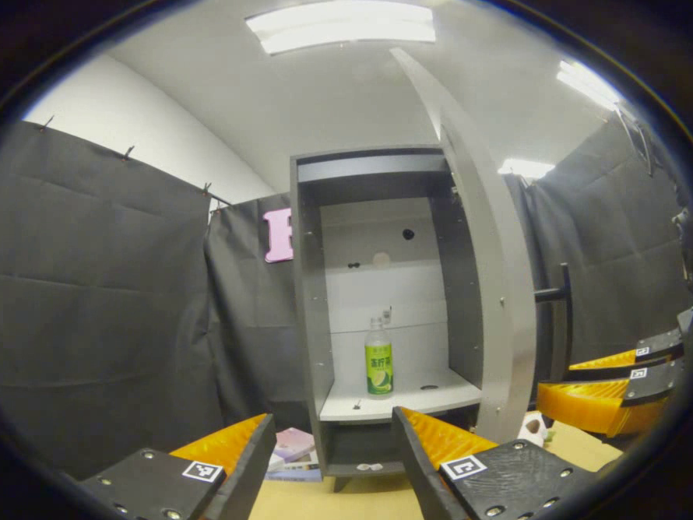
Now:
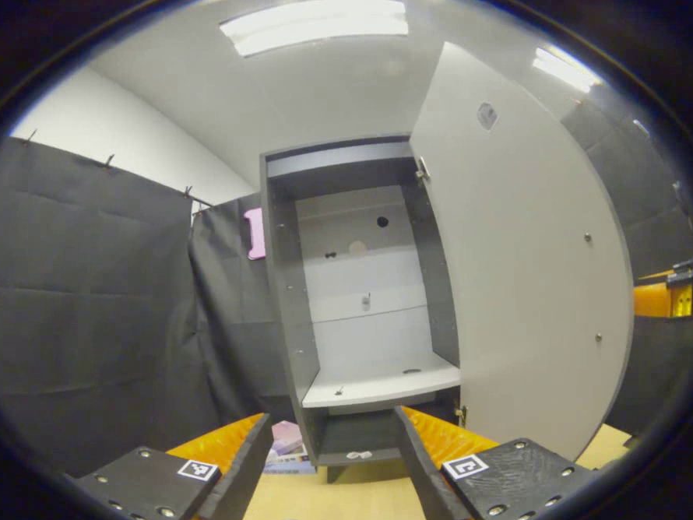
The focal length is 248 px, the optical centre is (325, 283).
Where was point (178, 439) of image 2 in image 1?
[183, 441]
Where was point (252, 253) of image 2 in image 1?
[269, 256]
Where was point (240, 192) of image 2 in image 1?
[259, 193]
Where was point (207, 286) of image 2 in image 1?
[221, 287]
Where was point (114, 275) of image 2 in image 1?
[126, 271]
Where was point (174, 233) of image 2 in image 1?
[190, 230]
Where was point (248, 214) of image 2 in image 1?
[267, 216]
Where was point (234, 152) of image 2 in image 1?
[256, 152]
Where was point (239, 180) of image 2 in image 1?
[259, 181]
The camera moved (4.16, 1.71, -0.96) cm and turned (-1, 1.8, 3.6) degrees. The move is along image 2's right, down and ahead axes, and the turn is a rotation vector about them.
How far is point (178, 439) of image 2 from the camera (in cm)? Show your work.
Same point in image 1: (183, 441)
Lens distortion: too large to triangulate
Depth ≈ 73.2 cm
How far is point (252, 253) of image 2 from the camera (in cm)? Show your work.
Same point in image 1: (269, 256)
Lens distortion: small
With the camera's turn undone = (269, 256) rotated by (1, -1.8, -3.6) degrees = (259, 255)
Disparity in x = 259 - 252 = 7 px, too small to triangulate
Depth ≈ 113.3 cm
